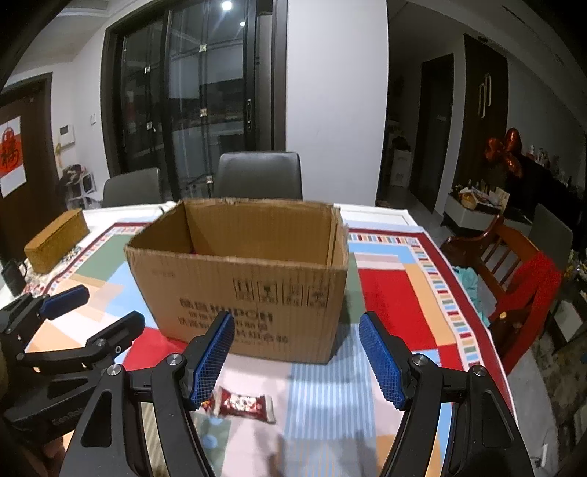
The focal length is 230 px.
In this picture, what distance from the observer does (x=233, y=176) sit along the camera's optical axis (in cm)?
88.9

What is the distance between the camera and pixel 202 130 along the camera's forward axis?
129.2 cm

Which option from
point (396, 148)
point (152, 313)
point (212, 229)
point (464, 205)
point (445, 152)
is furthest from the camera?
point (396, 148)

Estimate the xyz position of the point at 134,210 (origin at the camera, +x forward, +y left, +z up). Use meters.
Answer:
(0.670, 0.599, 0.158)

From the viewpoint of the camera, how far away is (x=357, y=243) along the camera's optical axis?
1.581 feet

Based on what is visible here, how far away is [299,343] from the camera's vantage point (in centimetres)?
22.2

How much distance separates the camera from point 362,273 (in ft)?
1.30

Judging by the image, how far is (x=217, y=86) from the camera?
111.0 cm

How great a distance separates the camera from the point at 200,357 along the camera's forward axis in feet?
0.25

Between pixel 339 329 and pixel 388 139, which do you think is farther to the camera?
pixel 388 139

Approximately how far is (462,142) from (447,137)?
1.070 feet

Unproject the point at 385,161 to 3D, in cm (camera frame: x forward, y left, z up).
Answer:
(304.5, -133.6, 137.1)

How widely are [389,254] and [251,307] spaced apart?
1.141ft

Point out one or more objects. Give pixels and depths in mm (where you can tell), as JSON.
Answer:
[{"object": "open cardboard box", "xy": [242, 279], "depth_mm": 181}, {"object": "red-and-white snack packet", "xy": [244, 403], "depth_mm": 193}, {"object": "woven brown box", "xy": [55, 239]}, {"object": "dark mug", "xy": [13, 275]}]

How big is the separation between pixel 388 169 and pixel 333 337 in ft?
11.33

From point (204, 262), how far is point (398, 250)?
41.4 centimetres

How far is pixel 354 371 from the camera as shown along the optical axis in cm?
24.3

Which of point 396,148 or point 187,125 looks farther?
point 396,148
